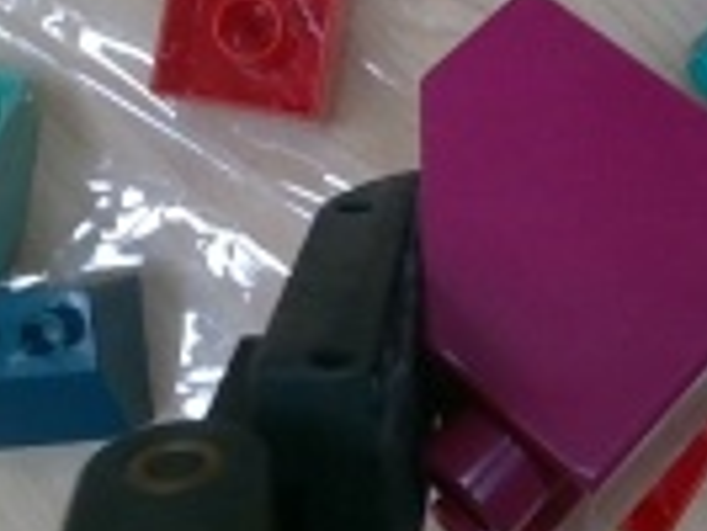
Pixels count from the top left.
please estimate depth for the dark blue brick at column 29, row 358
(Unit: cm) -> 22.0 cm
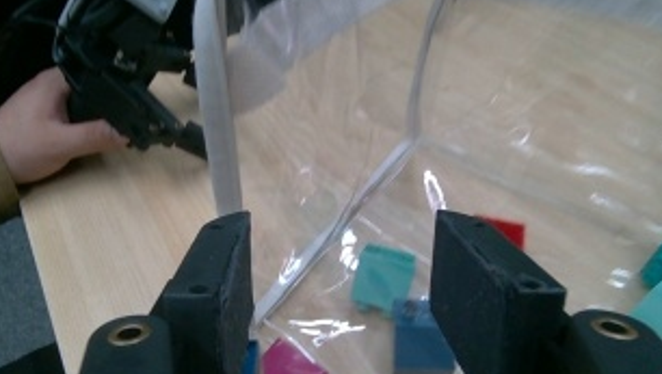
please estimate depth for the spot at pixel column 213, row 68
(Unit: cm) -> 14.2 cm
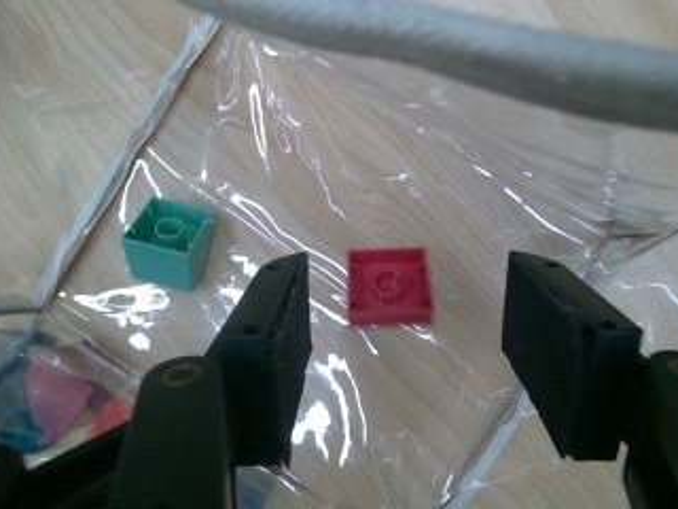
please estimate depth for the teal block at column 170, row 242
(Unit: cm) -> 22.2 cm
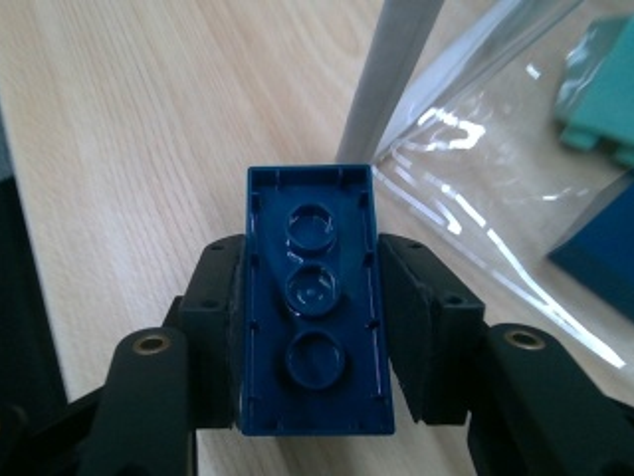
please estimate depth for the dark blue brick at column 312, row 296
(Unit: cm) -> 9.4 cm
